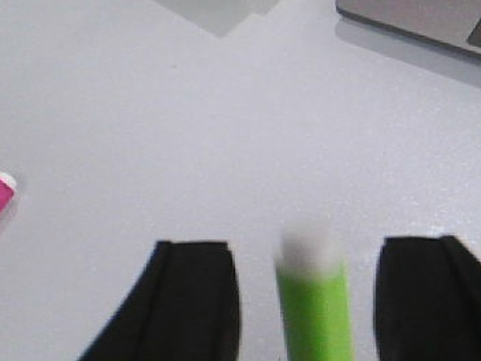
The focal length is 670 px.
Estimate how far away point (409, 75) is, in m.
0.373
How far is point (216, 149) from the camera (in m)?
0.357
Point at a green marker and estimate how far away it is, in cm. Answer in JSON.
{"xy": [309, 246], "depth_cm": 30.9}
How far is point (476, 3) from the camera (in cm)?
39.1
